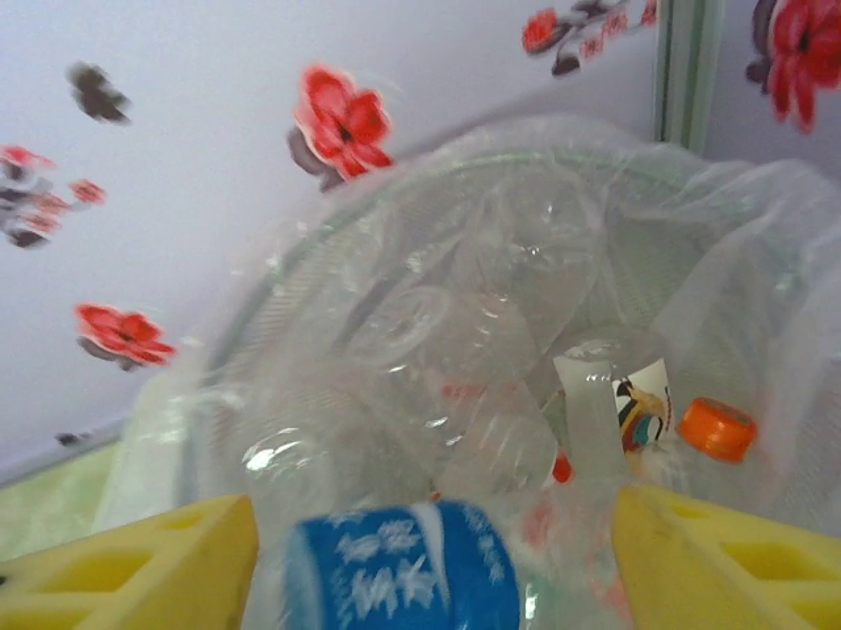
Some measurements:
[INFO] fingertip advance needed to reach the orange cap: 0.12m
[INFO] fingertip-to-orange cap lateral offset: right by 0.13m
